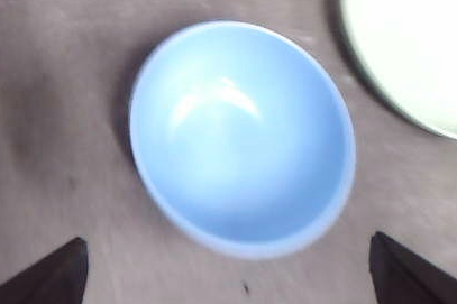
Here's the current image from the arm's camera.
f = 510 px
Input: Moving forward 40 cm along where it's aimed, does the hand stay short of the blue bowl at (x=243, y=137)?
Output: no
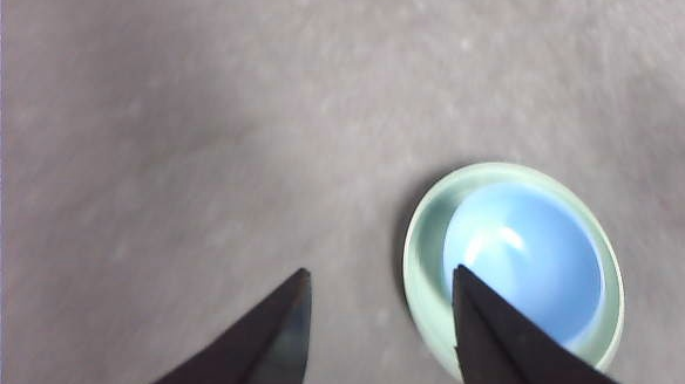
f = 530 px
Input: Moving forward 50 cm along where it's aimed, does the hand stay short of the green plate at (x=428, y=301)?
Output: no
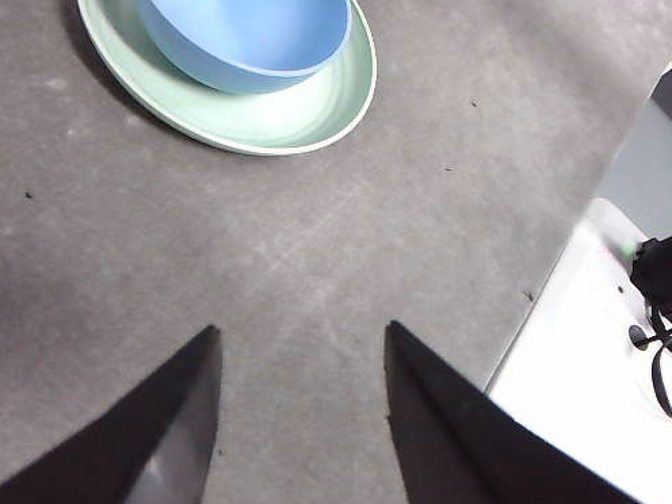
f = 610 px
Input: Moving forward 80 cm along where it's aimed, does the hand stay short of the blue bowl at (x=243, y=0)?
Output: no
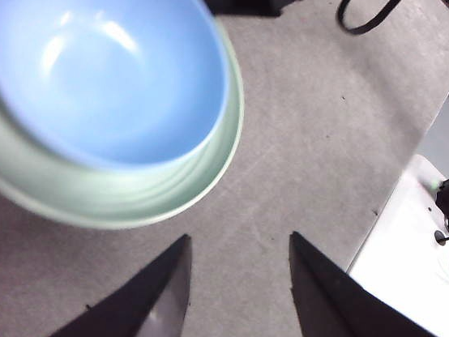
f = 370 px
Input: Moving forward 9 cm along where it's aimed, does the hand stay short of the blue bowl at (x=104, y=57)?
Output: yes
